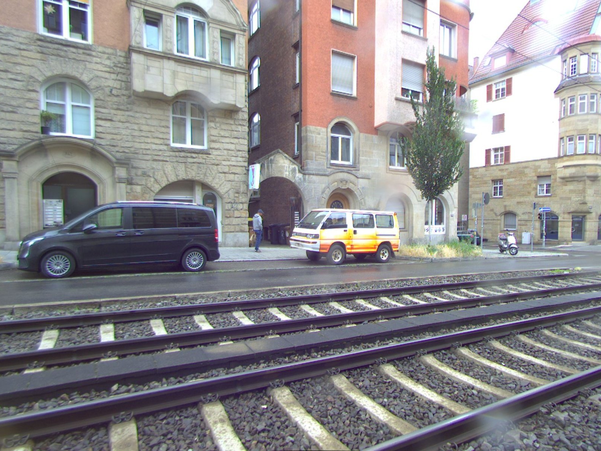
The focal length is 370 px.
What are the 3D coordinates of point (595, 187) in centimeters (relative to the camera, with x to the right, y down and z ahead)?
(2608, -323, 3146)

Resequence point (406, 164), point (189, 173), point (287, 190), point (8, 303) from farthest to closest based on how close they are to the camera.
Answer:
point (287, 190) > point (406, 164) > point (189, 173) > point (8, 303)

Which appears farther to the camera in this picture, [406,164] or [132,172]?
[406,164]

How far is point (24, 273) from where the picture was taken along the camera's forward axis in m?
9.51

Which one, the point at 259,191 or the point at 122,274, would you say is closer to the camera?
the point at 122,274

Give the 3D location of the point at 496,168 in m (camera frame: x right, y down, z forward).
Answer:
(20.27, -5.61, 37.29)

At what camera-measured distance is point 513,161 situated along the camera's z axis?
35.7 meters

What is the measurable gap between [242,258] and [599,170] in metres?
34.6

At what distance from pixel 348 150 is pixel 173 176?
8.90 metres

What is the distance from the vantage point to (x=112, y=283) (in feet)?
26.5

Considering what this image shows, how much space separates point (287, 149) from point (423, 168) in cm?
699

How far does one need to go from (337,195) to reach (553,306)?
1302 cm

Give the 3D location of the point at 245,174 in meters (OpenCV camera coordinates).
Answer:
(-2.39, -2.16, 16.35)

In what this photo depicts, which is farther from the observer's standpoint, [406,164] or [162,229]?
[406,164]

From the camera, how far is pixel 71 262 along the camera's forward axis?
9437 millimetres

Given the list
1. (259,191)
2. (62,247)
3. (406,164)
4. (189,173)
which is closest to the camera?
(62,247)

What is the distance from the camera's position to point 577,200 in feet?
101

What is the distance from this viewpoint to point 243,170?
16297mm

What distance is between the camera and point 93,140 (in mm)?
13652

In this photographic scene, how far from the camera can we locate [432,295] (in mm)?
8106

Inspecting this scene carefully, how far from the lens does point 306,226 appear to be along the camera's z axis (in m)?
13.0

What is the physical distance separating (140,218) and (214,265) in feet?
8.47

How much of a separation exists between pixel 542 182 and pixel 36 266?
125ft
